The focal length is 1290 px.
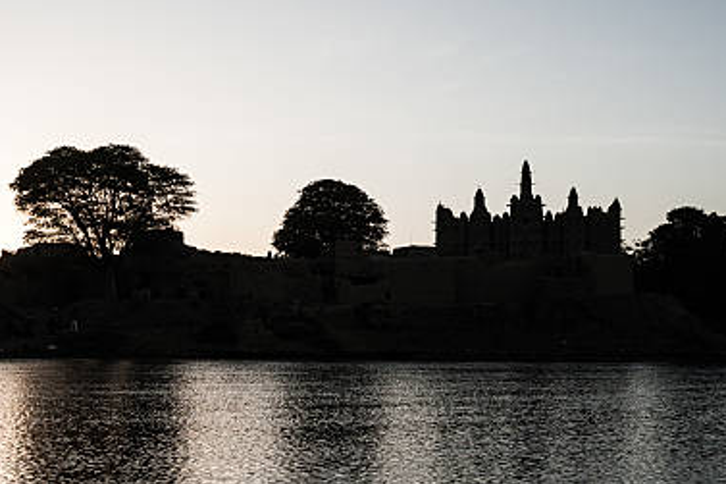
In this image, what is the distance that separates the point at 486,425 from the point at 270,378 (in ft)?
94.4

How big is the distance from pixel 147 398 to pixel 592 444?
2293 cm

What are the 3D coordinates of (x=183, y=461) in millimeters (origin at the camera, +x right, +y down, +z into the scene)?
(-4493, 5508, 32415)

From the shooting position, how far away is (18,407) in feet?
160

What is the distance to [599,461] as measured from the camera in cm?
3305

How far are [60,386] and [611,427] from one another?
2931cm

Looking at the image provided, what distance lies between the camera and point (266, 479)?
1142 inches

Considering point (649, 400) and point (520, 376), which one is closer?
point (649, 400)

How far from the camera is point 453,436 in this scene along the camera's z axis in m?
39.2

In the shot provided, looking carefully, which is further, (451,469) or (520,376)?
(520,376)

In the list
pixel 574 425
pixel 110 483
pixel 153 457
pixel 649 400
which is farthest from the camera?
pixel 649 400

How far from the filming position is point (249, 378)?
70638 millimetres

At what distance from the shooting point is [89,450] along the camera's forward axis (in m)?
34.4

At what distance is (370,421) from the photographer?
44.2m

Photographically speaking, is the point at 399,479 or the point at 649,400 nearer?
the point at 399,479

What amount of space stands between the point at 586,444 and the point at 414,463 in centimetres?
733

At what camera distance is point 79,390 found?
58.9m

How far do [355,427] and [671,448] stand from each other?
1036 cm

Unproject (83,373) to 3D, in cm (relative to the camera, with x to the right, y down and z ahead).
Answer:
(-1626, 764, 7497)

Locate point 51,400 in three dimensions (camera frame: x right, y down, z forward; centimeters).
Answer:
(-1278, 648, 5270)

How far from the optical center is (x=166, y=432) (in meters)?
39.7

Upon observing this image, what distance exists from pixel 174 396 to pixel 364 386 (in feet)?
38.5

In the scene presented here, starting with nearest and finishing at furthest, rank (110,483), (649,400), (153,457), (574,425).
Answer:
(110,483) → (153,457) → (574,425) → (649,400)
